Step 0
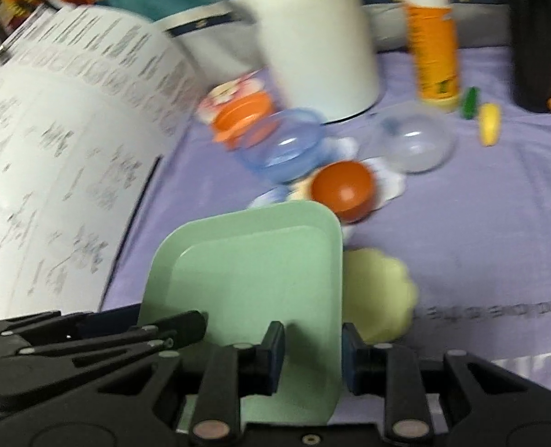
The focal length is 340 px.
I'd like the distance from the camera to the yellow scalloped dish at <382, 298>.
approx. 25.4 cm
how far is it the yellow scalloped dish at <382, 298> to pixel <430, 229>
approx. 8.3 cm
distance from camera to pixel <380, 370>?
approx. 8.8 cm
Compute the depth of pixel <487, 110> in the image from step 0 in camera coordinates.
approx. 31.2 cm
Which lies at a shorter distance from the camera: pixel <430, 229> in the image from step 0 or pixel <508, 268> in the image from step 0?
pixel <508, 268> in the image from step 0
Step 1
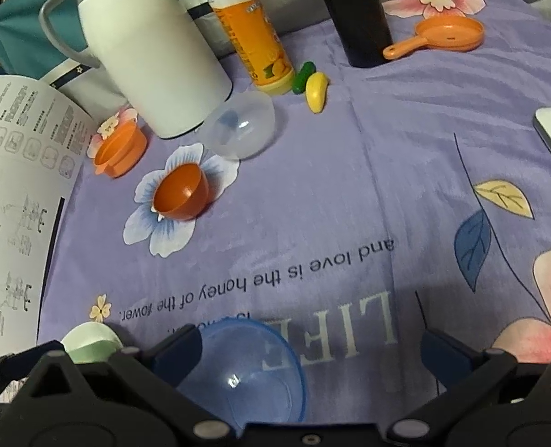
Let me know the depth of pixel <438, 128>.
approx. 29.1 cm
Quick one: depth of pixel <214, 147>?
approx. 42.5 cm
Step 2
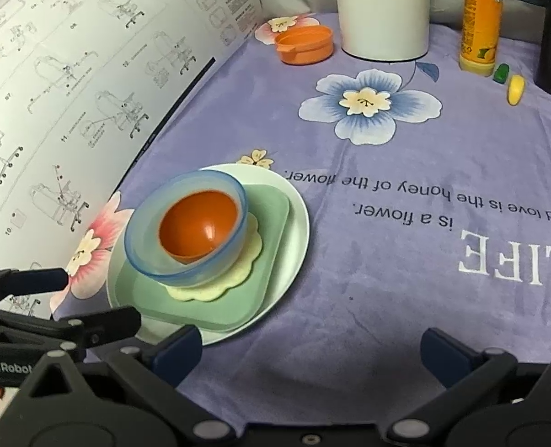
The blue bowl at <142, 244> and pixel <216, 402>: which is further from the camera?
the blue bowl at <142, 244>
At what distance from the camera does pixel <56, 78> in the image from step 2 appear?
approx. 36.1 cm
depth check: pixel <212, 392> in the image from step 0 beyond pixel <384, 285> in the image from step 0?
no
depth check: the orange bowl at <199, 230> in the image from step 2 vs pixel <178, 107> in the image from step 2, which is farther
pixel <178, 107> in the image from step 2
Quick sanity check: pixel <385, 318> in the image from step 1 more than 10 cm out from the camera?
yes
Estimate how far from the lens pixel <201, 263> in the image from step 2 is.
approx. 22.8 cm
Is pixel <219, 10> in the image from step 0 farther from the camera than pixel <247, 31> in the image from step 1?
yes
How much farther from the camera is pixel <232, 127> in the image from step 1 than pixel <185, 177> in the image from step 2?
13.8 cm
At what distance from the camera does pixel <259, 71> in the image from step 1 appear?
approx. 40.1 cm
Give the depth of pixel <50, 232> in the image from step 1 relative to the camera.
approx. 50.6 cm
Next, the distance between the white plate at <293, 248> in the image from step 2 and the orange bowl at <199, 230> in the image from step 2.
approx. 8.0 cm
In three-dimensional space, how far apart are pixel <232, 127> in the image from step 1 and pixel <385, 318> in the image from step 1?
approx. 31.2 cm
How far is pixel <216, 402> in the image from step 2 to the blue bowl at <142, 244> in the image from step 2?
approx. 13.3 cm
